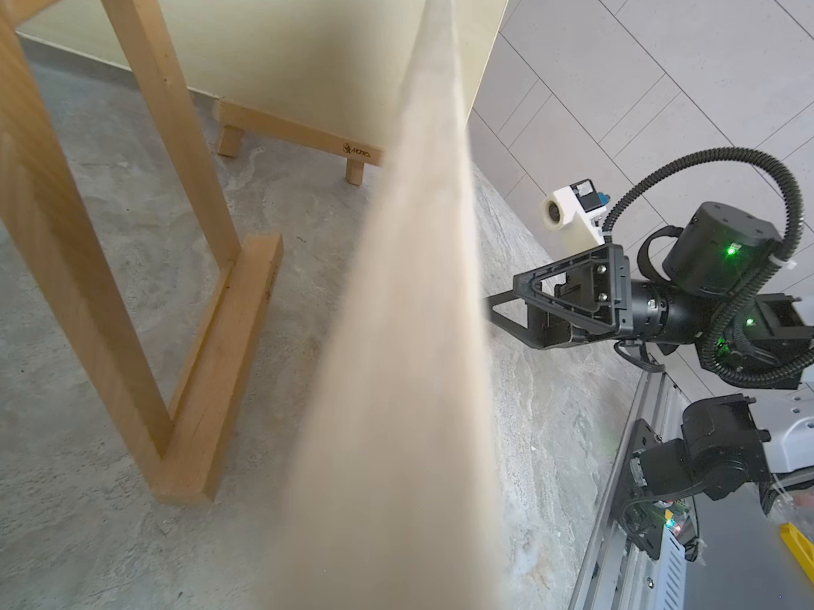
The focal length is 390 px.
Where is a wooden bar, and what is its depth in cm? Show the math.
Pixel: (217, 369)
Endpoints: (178, 503), (254, 235)
Span in the image = sqrt((254 - 178)^2 + (503 - 235)^2) = 279 px
True span ≈ 17.7 cm
Distance = focal length * true span / span in the image = 390 * 17.7 / 279 = 24.7 cm
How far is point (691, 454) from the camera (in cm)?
44.9
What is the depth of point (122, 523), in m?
0.21
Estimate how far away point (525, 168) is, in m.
0.77
